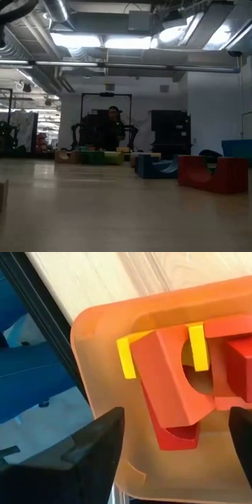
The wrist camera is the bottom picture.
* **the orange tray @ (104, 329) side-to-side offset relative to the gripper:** Left 1.8 inches.
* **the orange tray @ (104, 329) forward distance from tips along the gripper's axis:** 2.0 inches.
